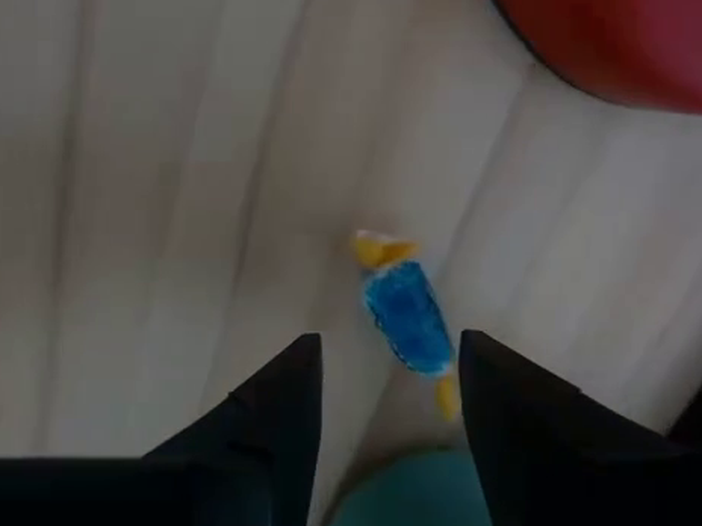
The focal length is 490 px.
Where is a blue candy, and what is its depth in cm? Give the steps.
Pixel: (404, 313)
Opposite edges: (382, 333), (440, 311)
Size in pixels = √((440 − 382)² + (333 − 311)²) = 62 px
Actual size ≈ 1.7 cm
Distance = focal length × actual size ÷ size in pixels = 490 × 1.7 ÷ 62 = 13.4 cm
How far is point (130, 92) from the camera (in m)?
0.097
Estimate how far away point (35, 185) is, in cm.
9.9
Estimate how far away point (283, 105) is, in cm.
10.6
